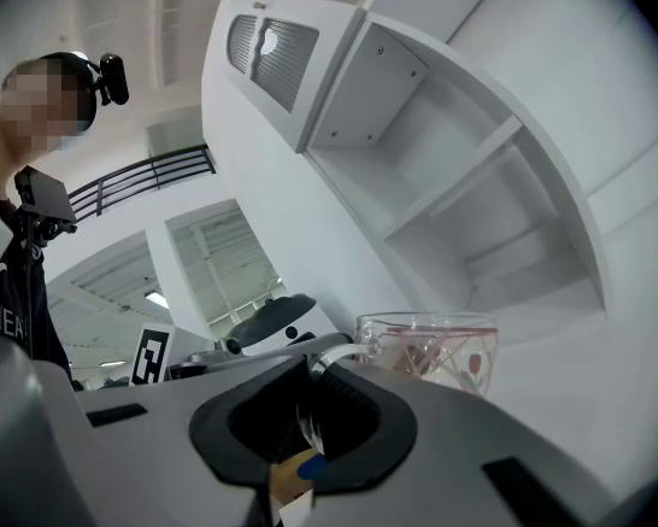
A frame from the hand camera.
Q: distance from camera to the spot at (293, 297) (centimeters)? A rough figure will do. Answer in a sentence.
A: The spot at (293, 297) appears at a camera distance of 88 centimeters.
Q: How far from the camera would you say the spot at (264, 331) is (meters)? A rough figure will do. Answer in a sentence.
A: The spot at (264, 331) is at a depth of 0.71 meters.
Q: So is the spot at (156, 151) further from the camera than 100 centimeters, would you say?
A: Yep
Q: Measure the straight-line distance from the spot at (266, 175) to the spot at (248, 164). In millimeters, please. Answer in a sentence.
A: The vector from the spot at (266, 175) to the spot at (248, 164) has a length of 304 millimeters.
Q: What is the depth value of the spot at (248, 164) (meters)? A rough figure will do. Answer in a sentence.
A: The spot at (248, 164) sits 1.19 meters from the camera.
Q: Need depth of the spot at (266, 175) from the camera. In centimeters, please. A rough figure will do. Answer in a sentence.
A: In this image, the depth of the spot at (266, 175) is roughly 105 centimeters.
